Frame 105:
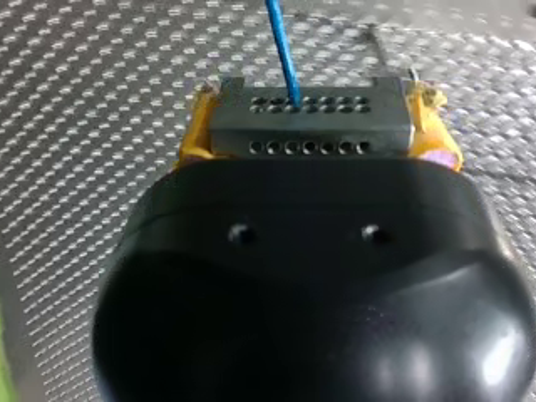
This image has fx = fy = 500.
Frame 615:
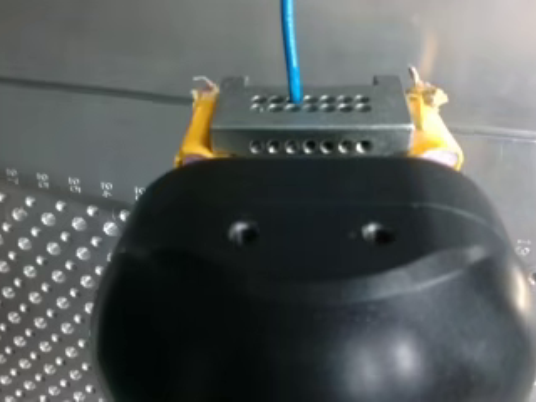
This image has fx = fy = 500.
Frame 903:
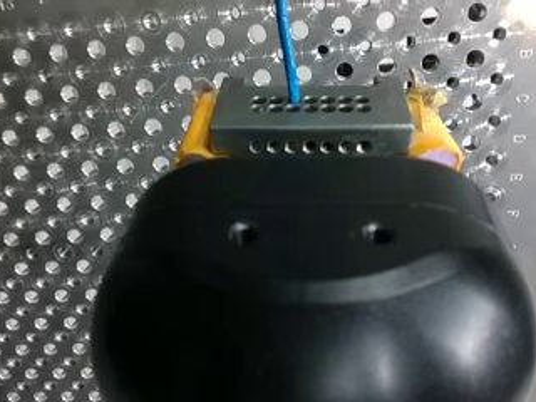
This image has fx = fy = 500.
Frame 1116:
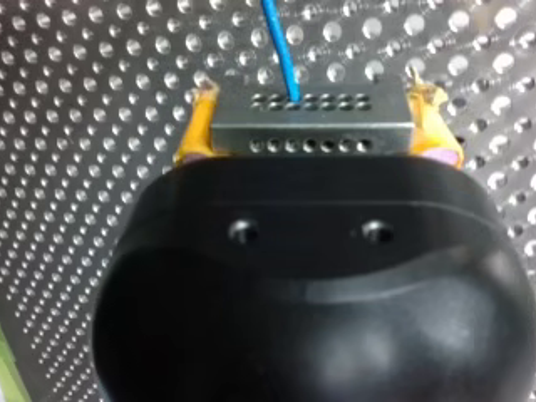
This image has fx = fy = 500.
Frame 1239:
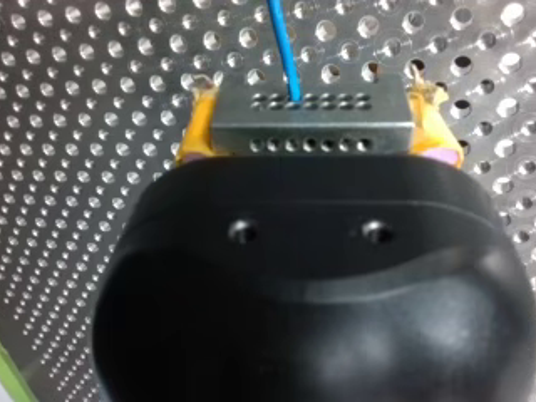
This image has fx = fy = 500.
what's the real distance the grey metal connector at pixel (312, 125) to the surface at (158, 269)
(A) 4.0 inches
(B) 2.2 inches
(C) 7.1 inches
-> (B)
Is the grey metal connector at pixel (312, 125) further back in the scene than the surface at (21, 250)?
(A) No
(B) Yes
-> (A)
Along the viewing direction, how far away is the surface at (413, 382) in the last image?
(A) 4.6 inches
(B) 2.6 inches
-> (B)
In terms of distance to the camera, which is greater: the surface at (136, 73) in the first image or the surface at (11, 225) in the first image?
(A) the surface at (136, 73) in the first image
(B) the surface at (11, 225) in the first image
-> (B)
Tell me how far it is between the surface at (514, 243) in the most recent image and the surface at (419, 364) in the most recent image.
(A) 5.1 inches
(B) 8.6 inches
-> (B)
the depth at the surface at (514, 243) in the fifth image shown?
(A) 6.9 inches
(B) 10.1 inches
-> (B)
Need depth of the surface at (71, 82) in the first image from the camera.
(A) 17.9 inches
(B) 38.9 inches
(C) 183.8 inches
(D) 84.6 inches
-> (A)
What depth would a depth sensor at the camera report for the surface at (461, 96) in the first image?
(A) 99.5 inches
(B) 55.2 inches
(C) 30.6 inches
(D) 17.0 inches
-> (D)
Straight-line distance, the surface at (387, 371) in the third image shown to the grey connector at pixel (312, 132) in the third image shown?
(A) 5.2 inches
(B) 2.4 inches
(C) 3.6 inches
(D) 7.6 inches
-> (B)
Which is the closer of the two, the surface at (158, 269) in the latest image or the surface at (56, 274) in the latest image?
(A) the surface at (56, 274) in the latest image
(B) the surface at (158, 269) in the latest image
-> (B)
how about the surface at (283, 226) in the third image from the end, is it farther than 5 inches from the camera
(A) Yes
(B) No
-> (B)
